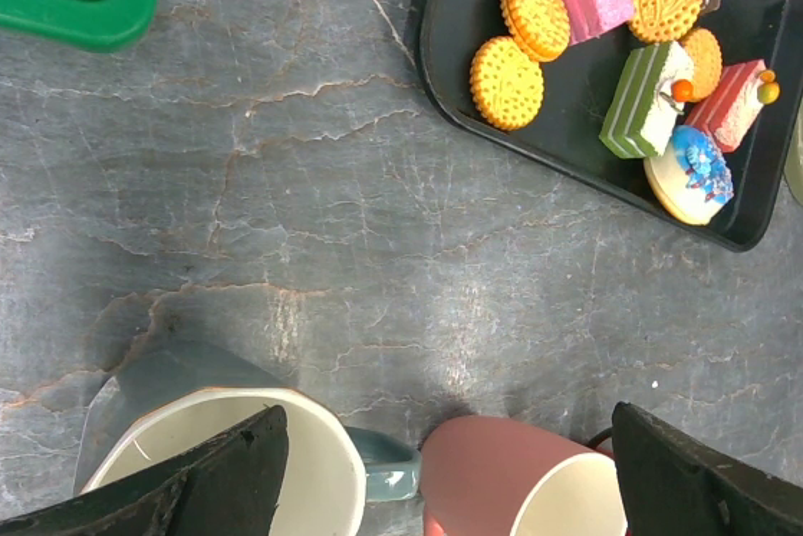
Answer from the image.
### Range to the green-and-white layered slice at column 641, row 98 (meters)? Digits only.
0.350

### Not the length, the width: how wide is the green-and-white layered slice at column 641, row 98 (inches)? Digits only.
1.8

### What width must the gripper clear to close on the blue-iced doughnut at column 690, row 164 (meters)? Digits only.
0.054

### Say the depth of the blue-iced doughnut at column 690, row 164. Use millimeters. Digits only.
359

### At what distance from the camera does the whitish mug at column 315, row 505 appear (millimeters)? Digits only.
196

